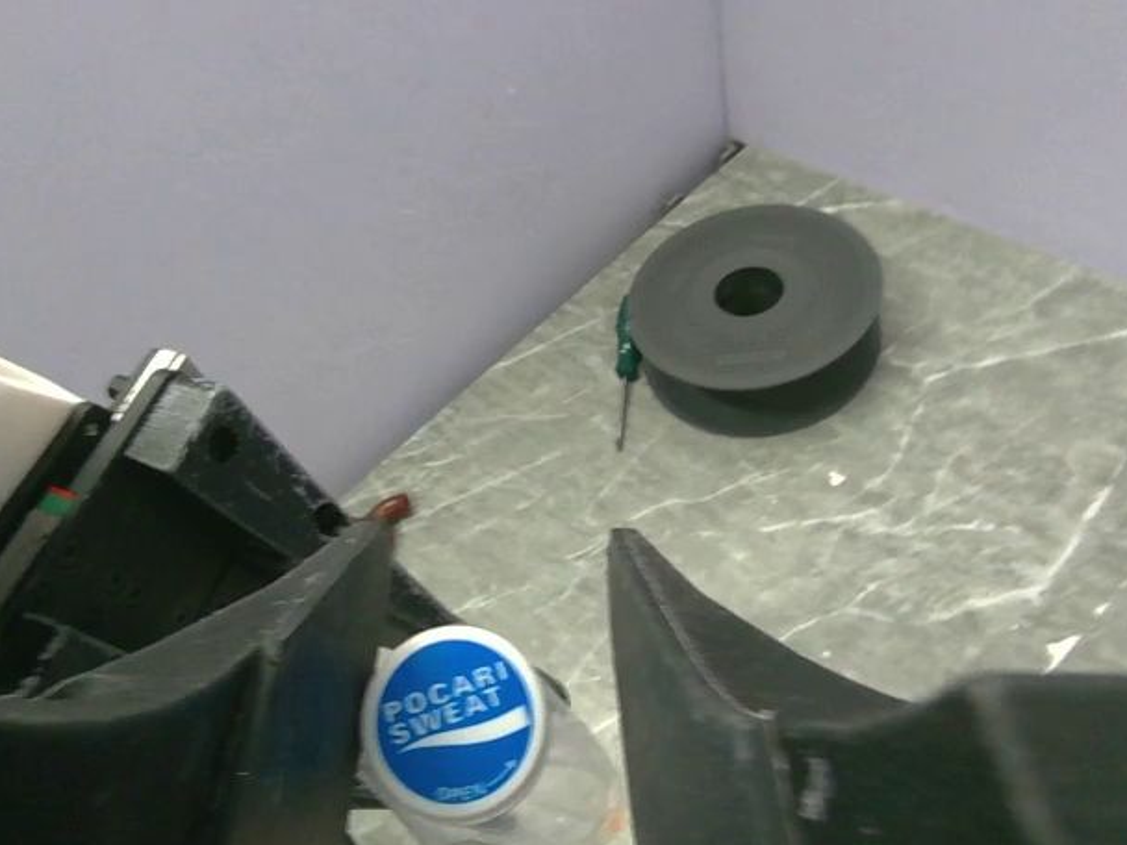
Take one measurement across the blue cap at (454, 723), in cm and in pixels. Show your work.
Actual size ~ 2.9 cm
Endpoints: (454, 627), (454, 819)
Size in pixels = 819 - 627 = 192 px
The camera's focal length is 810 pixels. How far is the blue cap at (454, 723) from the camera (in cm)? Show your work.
Depth = focal length * actual size / size in pixels = 810 * 2.9 / 192 = 12.2 cm
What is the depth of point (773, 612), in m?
0.559
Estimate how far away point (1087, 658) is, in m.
0.482
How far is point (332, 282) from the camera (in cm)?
65.7
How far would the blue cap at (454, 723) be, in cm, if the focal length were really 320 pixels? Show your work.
Depth = focal length * actual size / size in pixels = 320 * 2.9 / 192 = 4.8 cm
